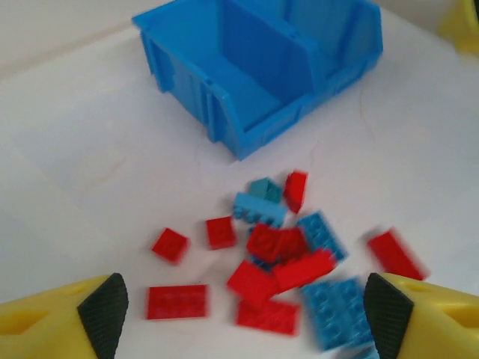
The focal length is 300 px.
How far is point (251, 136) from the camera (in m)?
0.37
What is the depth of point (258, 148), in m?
0.40
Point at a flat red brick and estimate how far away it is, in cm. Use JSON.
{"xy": [177, 301], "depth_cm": 30.0}
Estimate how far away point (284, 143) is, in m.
0.44
